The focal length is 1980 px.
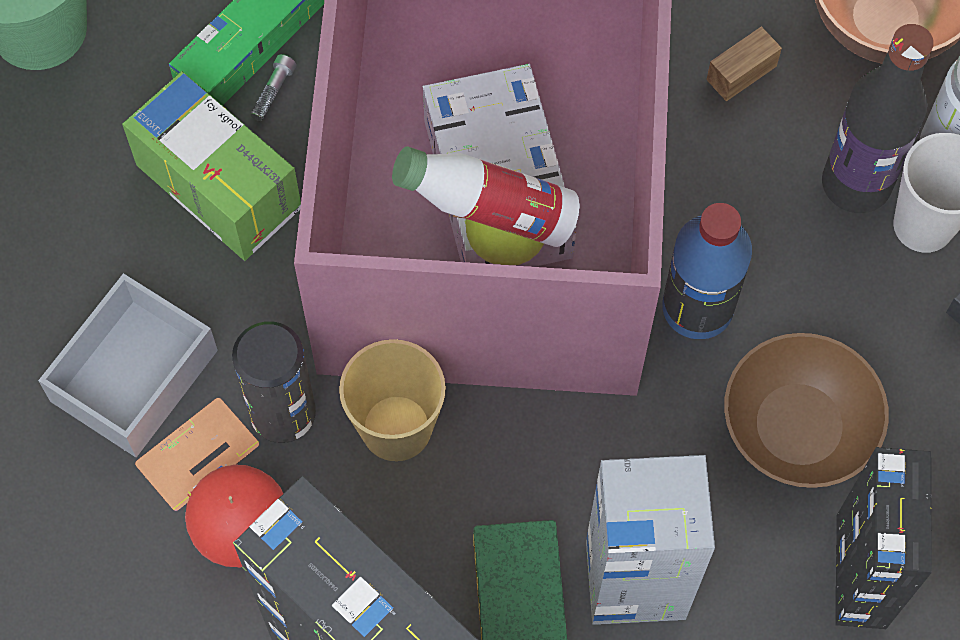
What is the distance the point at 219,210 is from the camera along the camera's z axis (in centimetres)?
158.6

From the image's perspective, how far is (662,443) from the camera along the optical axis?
1.589 m

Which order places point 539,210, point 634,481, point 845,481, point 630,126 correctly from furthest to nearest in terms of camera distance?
point 630,126
point 845,481
point 539,210
point 634,481

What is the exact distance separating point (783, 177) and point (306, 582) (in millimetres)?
639

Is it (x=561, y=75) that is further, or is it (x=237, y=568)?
(x=561, y=75)

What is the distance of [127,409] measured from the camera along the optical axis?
5.233ft

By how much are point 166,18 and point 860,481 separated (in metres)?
0.728

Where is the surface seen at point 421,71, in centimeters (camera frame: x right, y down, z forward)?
(-5.1, -21.5, 171.5)

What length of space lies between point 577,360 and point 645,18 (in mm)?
324

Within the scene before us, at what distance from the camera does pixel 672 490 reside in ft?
4.466

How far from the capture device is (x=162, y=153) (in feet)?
5.255

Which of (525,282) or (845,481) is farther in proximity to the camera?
(845,481)

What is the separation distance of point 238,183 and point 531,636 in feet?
1.412

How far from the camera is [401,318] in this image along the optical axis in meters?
1.488

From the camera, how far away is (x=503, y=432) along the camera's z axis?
159.2 cm

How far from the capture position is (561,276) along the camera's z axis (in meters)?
1.404

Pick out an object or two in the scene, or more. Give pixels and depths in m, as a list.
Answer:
- bottle [707,273]: 1.513 m
- box [884,538]: 1.386 m

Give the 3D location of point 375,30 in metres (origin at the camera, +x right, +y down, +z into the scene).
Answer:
(-0.091, -0.253, 1.730)
